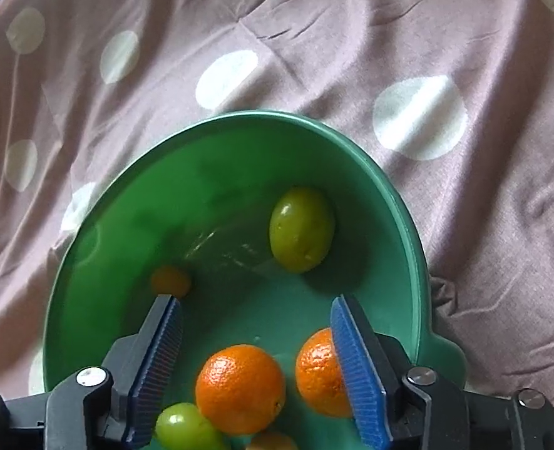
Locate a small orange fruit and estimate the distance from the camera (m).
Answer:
(171, 280), 0.250 m

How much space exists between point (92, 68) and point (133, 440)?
0.471 m

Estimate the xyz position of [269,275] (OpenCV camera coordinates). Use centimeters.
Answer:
(-0.4, 3.0, 23.1)

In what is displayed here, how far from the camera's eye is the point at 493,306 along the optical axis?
16.8 cm

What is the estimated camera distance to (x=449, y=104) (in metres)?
0.225

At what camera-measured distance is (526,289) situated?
0.161 m

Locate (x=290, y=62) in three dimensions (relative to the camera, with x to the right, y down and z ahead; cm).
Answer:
(1.2, -13.5, 30.2)

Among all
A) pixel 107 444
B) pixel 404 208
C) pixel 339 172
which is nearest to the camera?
pixel 107 444

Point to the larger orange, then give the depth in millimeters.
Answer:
(240,388), 168 millimeters

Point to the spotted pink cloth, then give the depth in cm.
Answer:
(512, 76), 20.0 cm

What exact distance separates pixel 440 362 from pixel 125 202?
0.194m

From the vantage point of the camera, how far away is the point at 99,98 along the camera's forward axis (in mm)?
411

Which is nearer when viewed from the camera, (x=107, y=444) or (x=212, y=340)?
(x=107, y=444)

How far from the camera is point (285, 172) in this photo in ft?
0.692

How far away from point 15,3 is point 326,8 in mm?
451

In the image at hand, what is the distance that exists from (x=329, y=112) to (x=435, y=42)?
0.103 m

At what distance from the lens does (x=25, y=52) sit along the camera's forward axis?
41.9 cm

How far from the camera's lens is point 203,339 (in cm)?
23.4

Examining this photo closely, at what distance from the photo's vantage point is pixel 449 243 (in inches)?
7.37

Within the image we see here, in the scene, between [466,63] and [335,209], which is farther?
[466,63]
